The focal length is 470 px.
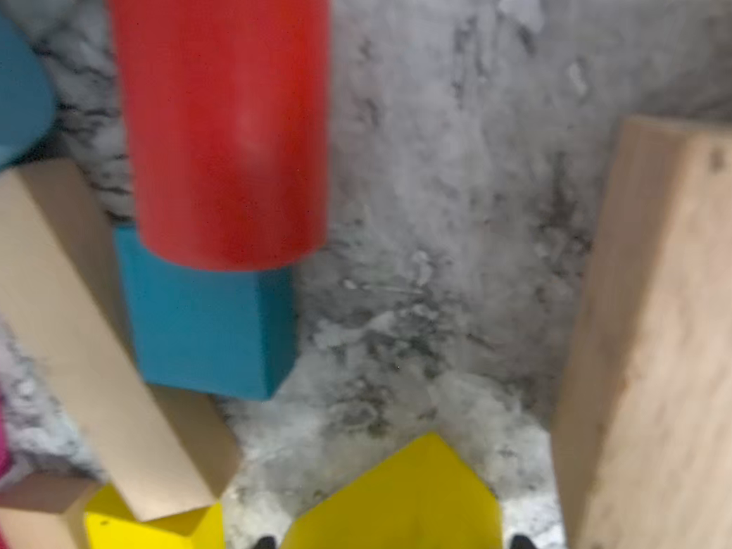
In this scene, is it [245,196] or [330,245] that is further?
[330,245]

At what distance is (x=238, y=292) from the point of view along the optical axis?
0.082 metres

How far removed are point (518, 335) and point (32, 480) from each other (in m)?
0.137

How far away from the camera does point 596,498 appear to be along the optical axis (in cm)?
6.4

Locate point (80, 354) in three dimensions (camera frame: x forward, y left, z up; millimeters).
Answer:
(97, 57, -15)

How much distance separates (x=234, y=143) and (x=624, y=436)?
0.062m

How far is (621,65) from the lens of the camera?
0.070m

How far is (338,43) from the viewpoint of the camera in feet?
0.256

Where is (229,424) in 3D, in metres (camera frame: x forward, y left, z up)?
(0.114, 0.033, -0.034)

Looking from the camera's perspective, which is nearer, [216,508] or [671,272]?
[671,272]

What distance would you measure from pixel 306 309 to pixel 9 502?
0.101 meters

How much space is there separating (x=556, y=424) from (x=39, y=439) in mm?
135

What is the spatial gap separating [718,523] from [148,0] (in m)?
0.095

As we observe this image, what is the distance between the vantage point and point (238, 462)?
0.374 feet

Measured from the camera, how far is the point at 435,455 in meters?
0.096

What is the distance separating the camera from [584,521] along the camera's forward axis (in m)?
0.066

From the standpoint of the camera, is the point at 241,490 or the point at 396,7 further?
the point at 241,490

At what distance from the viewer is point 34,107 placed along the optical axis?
3.46 inches

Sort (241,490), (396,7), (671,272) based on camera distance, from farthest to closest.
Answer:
1. (241,490)
2. (396,7)
3. (671,272)

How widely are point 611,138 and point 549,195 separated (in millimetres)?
12

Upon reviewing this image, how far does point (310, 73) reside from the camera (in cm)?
6.3

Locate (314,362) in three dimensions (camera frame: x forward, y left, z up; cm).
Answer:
(10.1, 1.1, -1.8)

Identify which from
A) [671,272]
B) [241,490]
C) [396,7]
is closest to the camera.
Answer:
[671,272]
